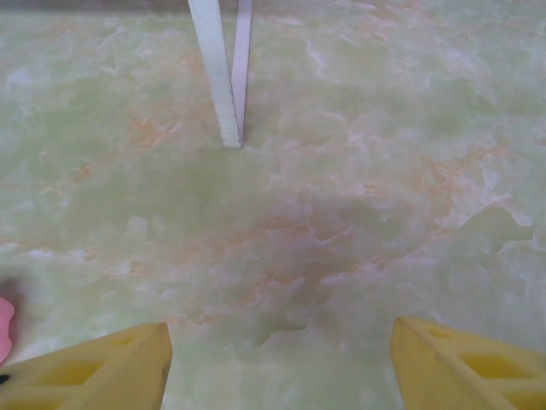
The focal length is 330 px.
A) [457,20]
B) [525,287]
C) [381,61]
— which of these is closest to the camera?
[525,287]

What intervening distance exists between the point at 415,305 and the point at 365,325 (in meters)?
0.03

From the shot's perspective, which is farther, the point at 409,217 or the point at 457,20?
the point at 457,20

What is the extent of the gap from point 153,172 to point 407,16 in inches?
9.88

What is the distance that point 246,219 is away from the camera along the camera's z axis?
21.1cm

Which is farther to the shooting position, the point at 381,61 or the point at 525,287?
the point at 381,61

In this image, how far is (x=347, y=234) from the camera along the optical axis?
209mm

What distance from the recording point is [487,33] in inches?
11.03

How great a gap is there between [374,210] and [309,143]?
0.07 m

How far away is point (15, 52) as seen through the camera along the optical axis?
263 mm

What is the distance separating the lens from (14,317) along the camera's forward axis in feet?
0.61

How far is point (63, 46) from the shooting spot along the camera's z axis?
0.27 m

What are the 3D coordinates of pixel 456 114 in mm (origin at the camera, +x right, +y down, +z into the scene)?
(136, -68, 247)

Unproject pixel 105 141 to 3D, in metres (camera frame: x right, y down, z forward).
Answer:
(-0.119, -0.045, 0.232)

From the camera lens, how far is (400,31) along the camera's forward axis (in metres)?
0.28

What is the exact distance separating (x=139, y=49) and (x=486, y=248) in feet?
0.96

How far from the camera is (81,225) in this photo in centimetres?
20.8

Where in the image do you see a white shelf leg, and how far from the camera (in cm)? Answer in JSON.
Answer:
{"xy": [217, 72], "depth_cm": 16.3}
